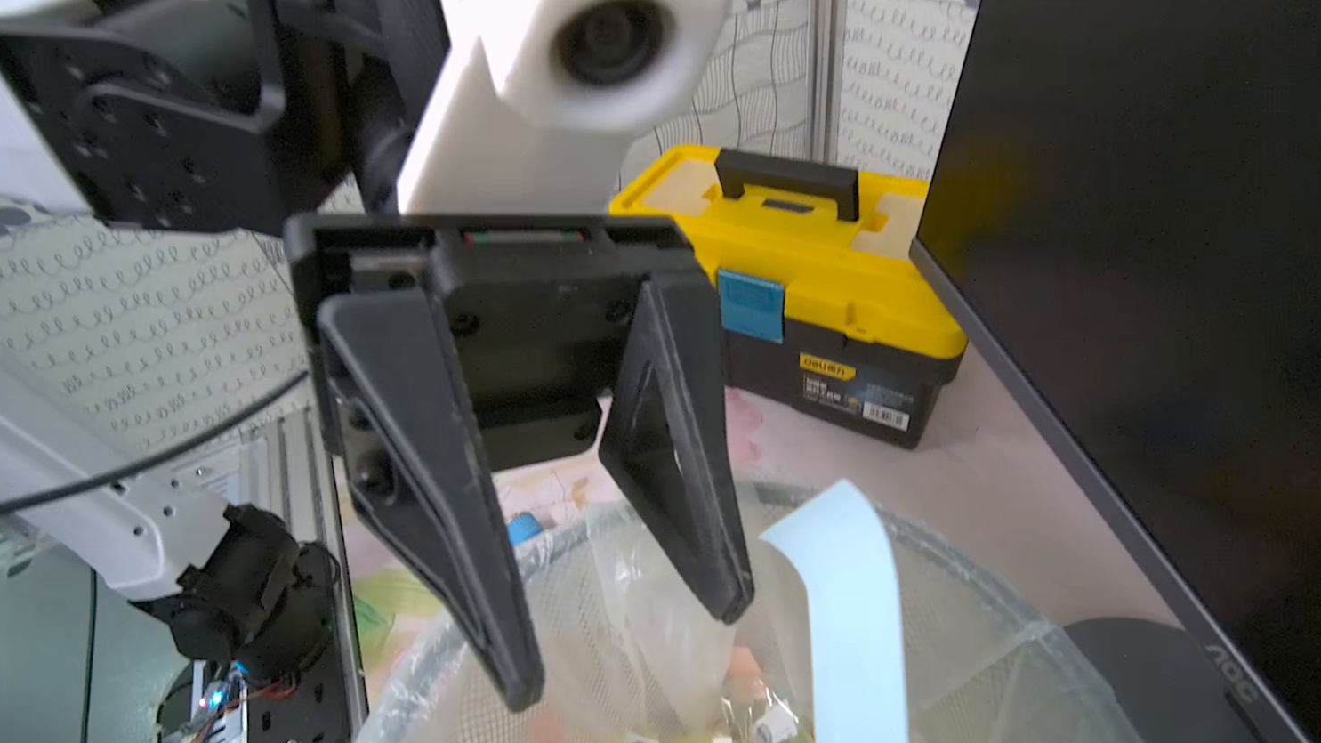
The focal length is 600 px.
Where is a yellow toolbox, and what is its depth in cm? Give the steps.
Position in the image: (848, 343)
Edges: (748, 390), (826, 165)
Span in pixels = sqrt((826 - 748)^2 + (390 - 165)^2) = 238 px
Real span: about 22.2 cm
Depth = focal length * real span / span in pixels = 600 * 22.2 / 238 = 56.0 cm
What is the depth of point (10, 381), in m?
0.31
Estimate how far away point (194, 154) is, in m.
0.19
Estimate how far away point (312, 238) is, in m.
0.13
